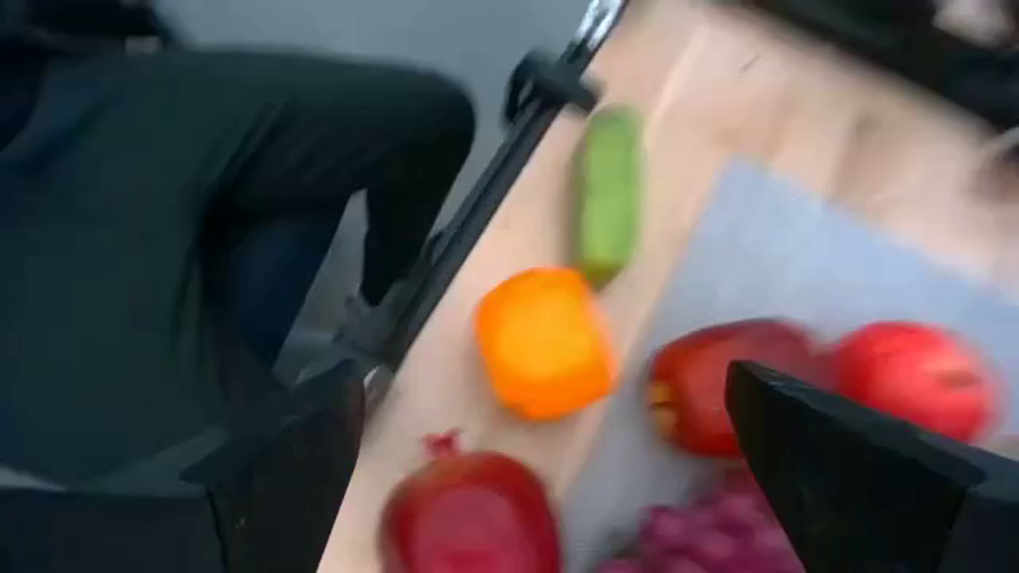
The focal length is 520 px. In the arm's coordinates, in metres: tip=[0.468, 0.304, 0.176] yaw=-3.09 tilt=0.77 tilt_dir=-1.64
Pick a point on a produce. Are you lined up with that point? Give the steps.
Produce: pixel (468, 522)
Spot straight below the gripper: (495, 447)
Error right in the image ~ -0.013 m
Error up in the image ~ -0.030 m
Image right, in the arm's axes = (cos(yaw), sin(yaw)) = (cos(-3.09), sin(-3.09)) = (-0.999, -0.052)
Image up, in the arm's axes = (-sin(yaw), cos(yaw)) = (0.052, -0.999)
Move = error right * image right + error up * image up = -0.013 * (-0.999, -0.052) + (-0.030) * (0.052, -0.999) = (0.011, 0.031) m
New position = tip + move = (0.468, 0.304) + (0.011, 0.031) = (0.479, 0.335) m
Distance to move = sqrt(0.011**2 + 0.031**2) = 0.033 m
Lined up (within 0.02 m)? 0.033 >= 0.02, so no
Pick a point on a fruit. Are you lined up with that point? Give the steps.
Fruit: pixel (911, 373)
Spot straight below the gripper: (495, 447)
Error right in the image ~ 0.206 m
Error up in the image ~ 0.036 m
Image right, in the arm's axes = (cos(yaw), sin(yaw)) = (cos(-3.09), sin(-3.09)) = (-0.999, -0.052)
Image up, in the arm's axes = (-sin(yaw), cos(yaw)) = (0.052, -0.999)
Move = error right * image right + error up * image up = 0.206 * (-0.999, -0.052) + 0.036 * (0.052, -0.999) = (-0.204, -0.047) m
New position = tip + move = (0.468, 0.304) + (-0.204, -0.047) = (0.264, 0.257) m
Distance to move = sqrt((-0.204)**2 + (-0.047)**2) = 0.209 m
Lined up (within 0.02 m)? 0.209 >= 0.02, so no
